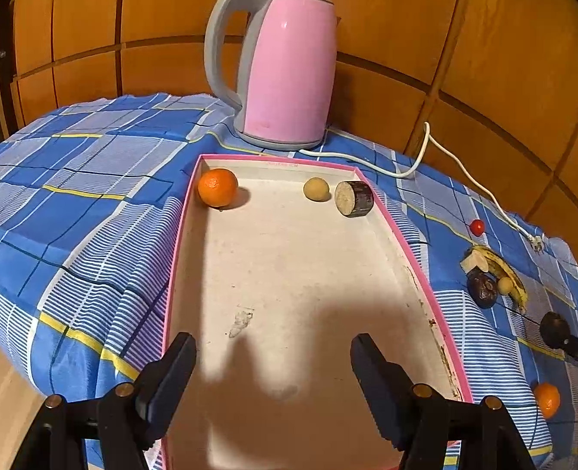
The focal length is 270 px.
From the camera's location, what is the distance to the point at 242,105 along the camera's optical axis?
0.343 m

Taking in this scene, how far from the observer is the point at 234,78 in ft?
1.626

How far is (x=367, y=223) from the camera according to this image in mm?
278

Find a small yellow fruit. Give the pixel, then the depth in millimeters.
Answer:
(316,189), 281 millimeters

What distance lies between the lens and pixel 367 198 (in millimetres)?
268

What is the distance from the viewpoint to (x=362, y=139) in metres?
0.494

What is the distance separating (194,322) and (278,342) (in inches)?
2.27

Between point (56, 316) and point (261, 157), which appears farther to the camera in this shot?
point (261, 157)

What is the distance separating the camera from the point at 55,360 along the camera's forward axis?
0.375ft

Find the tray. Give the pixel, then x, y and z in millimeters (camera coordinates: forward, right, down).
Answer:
(400, 243), at (229, 102, 6)

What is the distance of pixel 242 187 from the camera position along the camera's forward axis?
28.6 centimetres

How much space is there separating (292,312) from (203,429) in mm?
101

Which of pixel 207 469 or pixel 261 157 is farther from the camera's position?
pixel 261 157

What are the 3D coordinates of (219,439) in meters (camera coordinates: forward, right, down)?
(0.110, -0.037, 0.111)

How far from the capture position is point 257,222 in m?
0.248

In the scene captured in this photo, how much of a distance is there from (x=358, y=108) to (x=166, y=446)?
22.59 inches

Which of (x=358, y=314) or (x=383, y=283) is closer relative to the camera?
(x=358, y=314)

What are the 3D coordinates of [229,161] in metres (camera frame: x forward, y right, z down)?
(0.283, -0.065, -0.083)

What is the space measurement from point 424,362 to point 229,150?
0.340m

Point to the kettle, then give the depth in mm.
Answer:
(288, 68), 297 mm
